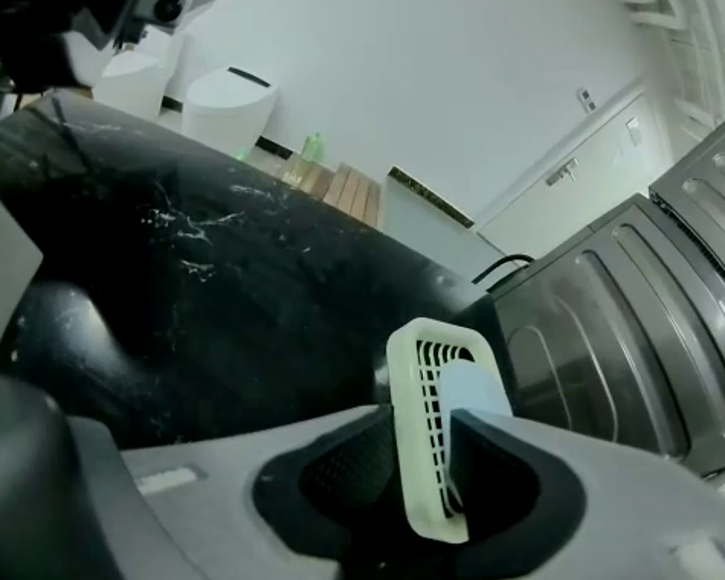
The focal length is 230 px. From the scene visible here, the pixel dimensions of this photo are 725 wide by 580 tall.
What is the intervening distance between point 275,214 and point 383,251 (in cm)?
8.8

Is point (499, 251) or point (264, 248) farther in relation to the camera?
point (499, 251)

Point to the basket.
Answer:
(426, 367)

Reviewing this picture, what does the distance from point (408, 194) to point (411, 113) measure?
687 millimetres

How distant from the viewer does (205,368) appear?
0.092 meters

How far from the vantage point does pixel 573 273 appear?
0.362 metres

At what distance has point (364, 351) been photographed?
0.135 meters

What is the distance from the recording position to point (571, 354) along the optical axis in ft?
1.042

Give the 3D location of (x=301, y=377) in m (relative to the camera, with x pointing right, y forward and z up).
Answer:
(-0.031, 0.110, -0.042)

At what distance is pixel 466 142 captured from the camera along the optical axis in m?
1.516

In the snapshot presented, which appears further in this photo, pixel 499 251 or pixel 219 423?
pixel 499 251

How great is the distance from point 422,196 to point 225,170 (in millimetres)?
2049

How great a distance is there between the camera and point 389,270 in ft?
0.602

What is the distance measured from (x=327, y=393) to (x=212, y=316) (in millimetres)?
65

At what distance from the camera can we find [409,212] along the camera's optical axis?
178.9cm

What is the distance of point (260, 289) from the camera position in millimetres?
124

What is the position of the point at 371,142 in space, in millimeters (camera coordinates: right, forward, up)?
(30, 1651, 1151)

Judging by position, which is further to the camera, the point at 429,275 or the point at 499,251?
the point at 499,251
